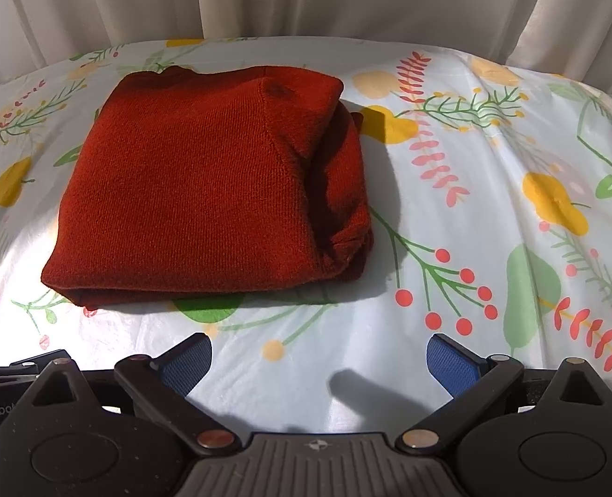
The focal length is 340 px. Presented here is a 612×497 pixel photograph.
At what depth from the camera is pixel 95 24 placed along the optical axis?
406 mm

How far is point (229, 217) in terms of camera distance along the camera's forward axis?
0.204m

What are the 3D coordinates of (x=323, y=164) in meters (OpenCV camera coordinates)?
(0.012, -0.057, 0.231)

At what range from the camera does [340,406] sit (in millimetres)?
185

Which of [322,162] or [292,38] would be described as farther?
[292,38]

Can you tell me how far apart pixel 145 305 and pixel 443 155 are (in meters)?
0.273

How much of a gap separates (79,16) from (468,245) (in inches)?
25.59

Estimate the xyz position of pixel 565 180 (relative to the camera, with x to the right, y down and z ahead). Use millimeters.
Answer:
(260, -70, 273)

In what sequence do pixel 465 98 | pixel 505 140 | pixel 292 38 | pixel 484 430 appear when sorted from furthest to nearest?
pixel 292 38 → pixel 465 98 → pixel 505 140 → pixel 484 430

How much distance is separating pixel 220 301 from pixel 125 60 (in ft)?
1.373

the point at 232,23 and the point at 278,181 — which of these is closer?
the point at 278,181

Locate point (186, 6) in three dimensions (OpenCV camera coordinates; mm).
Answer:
(-181, -360, 401)

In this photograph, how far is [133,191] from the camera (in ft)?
0.691

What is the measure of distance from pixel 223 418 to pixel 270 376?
0.129ft

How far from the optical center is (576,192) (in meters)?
0.264

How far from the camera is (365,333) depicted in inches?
8.14

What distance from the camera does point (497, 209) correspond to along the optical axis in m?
0.252

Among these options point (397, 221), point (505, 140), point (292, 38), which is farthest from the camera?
point (292, 38)

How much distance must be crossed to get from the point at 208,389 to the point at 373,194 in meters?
0.183

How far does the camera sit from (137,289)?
7.95 inches

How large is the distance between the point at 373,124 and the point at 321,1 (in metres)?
0.266

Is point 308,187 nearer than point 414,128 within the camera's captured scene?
Yes

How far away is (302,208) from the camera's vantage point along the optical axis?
19.5cm
